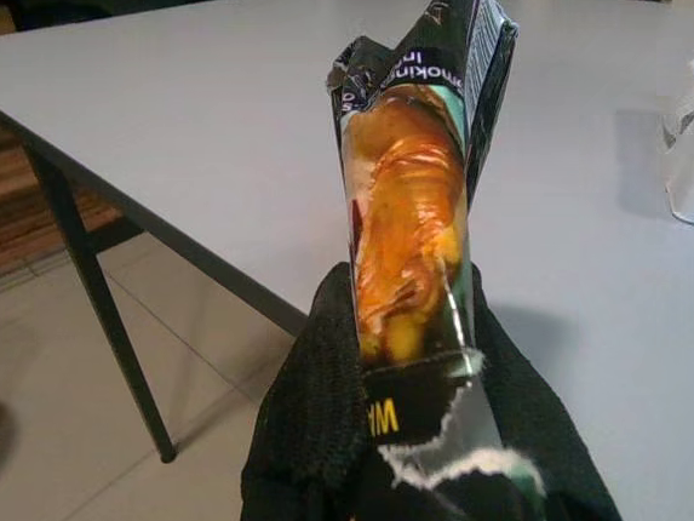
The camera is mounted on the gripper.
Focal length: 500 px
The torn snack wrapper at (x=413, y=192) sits 6.3 centimeters from the camera.
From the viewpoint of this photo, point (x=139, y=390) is 78.4 centimeters away.
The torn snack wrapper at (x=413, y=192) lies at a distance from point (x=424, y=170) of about 0.4 centimeters.
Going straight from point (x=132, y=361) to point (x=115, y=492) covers 29.2 centimeters.
